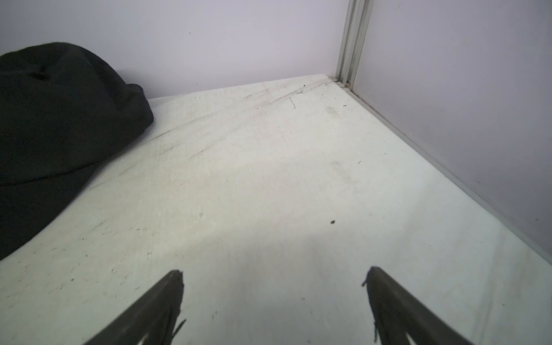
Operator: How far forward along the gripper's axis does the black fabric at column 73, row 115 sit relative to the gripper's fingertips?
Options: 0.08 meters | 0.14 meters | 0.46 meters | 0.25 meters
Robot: 0.14 meters
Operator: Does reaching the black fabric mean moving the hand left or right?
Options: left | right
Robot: left
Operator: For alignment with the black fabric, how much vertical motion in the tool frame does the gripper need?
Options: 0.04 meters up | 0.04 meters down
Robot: 0.04 meters up
